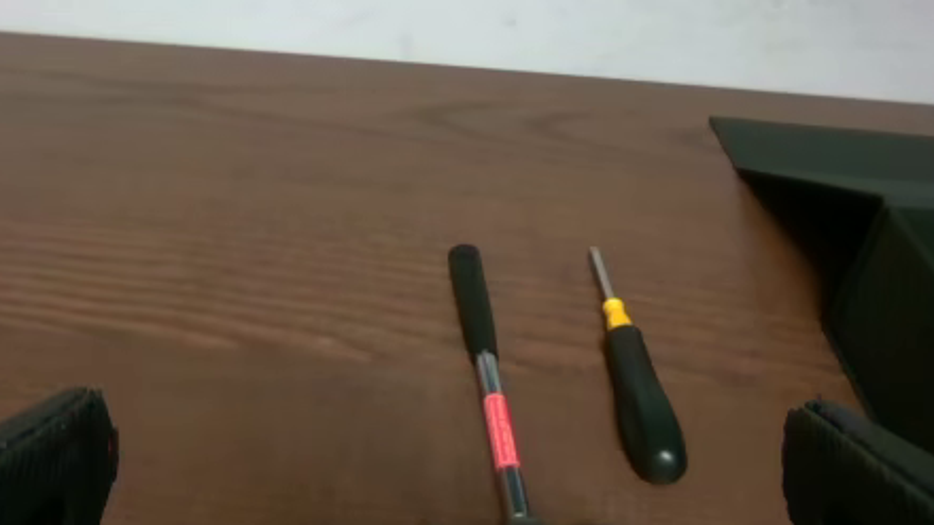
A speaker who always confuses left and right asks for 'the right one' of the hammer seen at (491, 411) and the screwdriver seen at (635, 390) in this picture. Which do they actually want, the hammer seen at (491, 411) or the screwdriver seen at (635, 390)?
the hammer
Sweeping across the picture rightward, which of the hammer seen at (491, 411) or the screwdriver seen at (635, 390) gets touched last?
the screwdriver
